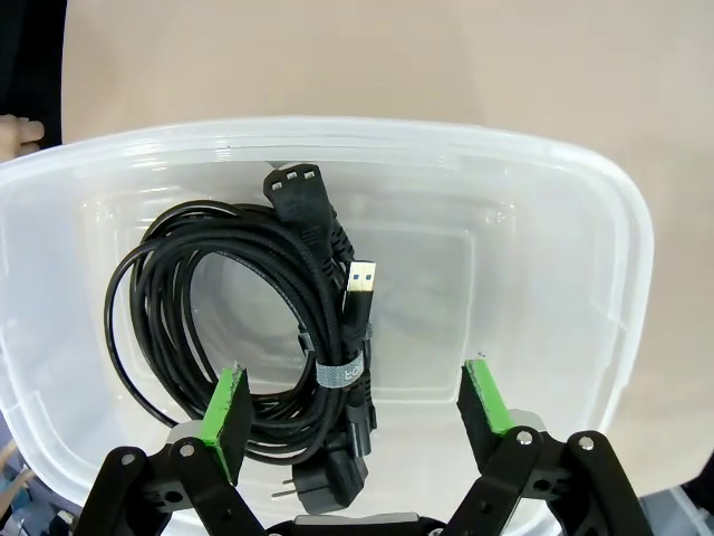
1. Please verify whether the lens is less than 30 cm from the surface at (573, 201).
Yes.
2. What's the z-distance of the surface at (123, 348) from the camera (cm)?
26.9 cm.
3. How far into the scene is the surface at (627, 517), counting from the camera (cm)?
6.3 cm.
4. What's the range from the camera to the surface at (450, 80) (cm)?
21.7 cm.
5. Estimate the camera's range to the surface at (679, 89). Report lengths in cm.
19.9 cm.
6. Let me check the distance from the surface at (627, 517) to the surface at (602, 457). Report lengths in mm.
21 mm.
